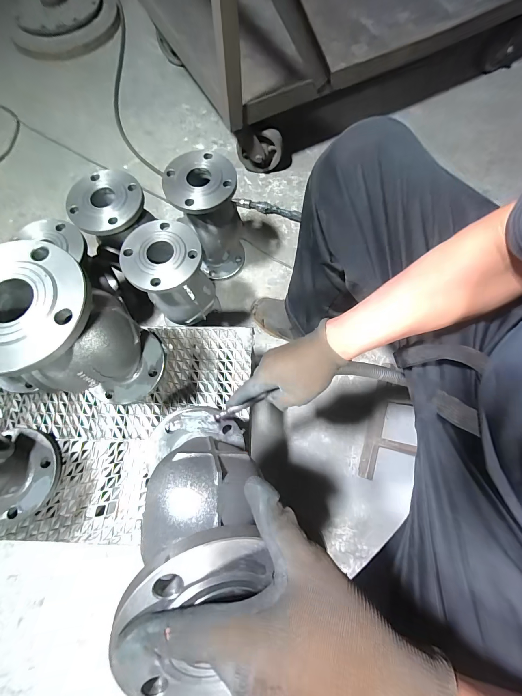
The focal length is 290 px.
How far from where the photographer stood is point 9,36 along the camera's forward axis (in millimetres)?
1142

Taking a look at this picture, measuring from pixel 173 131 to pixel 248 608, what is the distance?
4.223ft

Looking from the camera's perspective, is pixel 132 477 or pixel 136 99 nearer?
pixel 132 477

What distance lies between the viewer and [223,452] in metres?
0.326

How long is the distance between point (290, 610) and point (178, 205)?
63.8cm

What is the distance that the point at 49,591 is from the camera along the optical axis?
0.615 meters

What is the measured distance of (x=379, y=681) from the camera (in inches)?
6.12

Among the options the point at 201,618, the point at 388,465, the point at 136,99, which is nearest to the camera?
the point at 201,618

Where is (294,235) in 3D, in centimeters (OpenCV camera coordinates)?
(10.1, -34.5, 90.1)

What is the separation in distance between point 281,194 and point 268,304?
420mm

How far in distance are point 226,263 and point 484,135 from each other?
1041 mm

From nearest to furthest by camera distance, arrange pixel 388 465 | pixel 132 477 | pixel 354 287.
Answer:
pixel 354 287 → pixel 132 477 → pixel 388 465

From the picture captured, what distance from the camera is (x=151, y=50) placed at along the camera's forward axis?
44.92 inches

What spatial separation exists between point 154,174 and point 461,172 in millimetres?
1028

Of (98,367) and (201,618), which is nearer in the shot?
(201,618)

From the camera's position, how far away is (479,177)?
3.315ft

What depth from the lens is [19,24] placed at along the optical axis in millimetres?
1128

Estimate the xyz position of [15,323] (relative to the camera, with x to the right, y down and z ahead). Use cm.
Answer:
(-25.4, -2.5, 29.6)

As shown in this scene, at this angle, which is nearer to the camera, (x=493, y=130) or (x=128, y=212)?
(x=128, y=212)

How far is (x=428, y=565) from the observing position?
27.8cm

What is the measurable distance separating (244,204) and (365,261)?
0.630 meters

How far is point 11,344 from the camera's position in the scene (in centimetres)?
29.1

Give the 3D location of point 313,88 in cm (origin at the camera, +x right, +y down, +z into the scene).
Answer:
(14.5, -71.5, 82.2)
